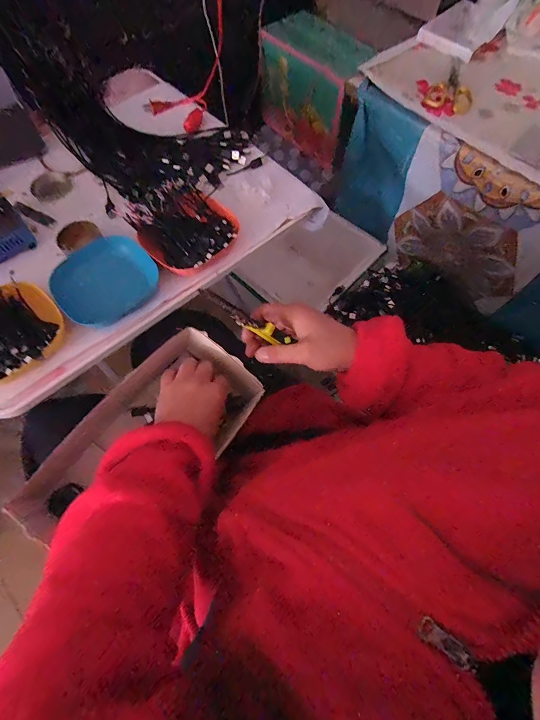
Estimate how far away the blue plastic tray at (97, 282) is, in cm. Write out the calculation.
Edges: (59, 308), (149, 255)
True span across the line of sight ≈ 15.3 cm
Span in the image = √((149 − 59)² + (308 − 255)²) = 104 px
Focal length ≈ 340 px
Depth = focal length × true span / span in the image = 340 × 15.3 / 104 = 50.0 cm
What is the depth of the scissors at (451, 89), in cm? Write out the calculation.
Edges: (421, 105), (459, 69)
True span across the line of sight ≈ 10.5 cm
Span in the image = √((459 − 421)² + (105 − 69)²) = 52 px
Depth = focal length × true span / span in the image = 340 × 10.5 / 52 = 68.7 cm
